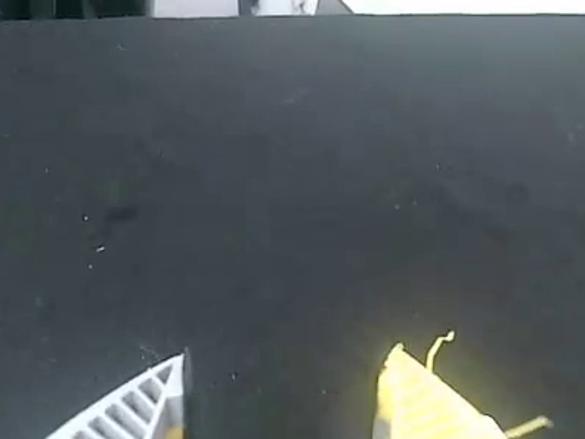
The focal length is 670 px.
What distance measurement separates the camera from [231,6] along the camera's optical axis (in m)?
1.267

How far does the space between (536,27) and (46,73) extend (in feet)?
1.181

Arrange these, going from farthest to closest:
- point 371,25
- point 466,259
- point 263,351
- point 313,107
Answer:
point 371,25 > point 313,107 > point 466,259 > point 263,351

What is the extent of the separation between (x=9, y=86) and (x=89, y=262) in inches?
5.62

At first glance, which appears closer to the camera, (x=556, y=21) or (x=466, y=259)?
(x=466, y=259)

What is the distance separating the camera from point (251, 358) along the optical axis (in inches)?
9.84

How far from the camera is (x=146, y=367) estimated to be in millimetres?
239

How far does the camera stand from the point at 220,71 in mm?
406

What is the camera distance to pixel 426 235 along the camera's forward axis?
1.057 ft

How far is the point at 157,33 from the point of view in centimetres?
43.0

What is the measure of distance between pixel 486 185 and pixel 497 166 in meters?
0.021

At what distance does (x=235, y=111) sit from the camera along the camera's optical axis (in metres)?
0.376

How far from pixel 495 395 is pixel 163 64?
26.5cm

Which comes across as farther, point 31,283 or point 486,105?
point 486,105

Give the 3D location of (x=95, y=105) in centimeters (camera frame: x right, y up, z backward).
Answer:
(-10.6, 6.1, -35.8)

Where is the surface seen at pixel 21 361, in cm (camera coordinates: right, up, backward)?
(-9.6, -5.0, -23.3)

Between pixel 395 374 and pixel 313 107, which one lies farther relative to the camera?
pixel 313 107

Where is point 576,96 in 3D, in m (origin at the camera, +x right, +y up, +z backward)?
(0.183, 0.079, -0.451)

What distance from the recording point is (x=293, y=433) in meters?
0.229

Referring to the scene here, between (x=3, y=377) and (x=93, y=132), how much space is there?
0.151 metres

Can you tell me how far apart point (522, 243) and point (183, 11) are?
1079 millimetres

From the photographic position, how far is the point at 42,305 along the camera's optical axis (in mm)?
253

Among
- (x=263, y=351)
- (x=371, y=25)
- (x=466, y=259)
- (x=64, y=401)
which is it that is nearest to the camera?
(x=64, y=401)
